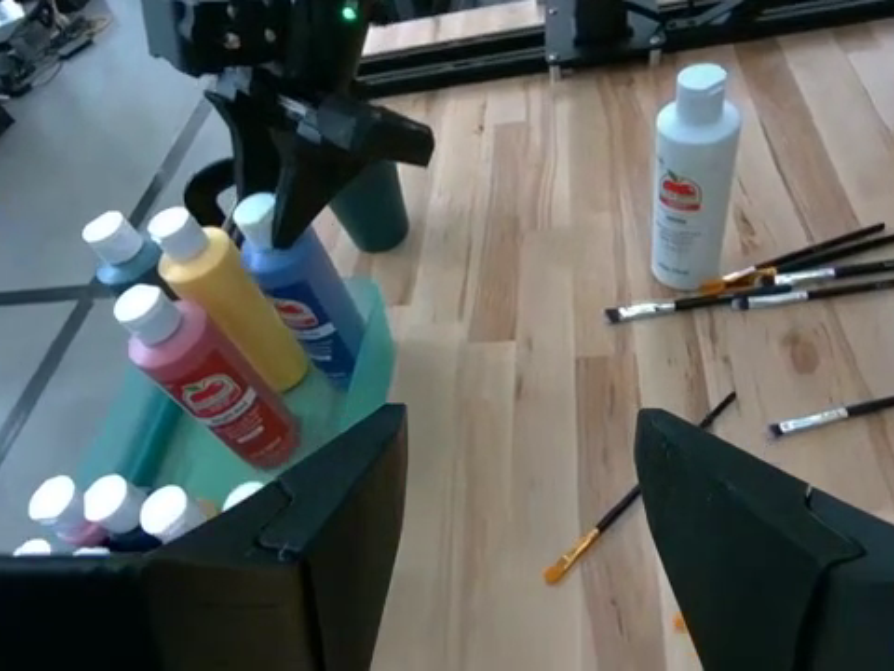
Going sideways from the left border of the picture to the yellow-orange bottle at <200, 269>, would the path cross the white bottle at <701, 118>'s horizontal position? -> No
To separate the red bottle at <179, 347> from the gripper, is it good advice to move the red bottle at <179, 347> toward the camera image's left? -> Yes
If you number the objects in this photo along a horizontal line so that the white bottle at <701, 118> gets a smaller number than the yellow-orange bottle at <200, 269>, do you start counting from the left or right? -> Right
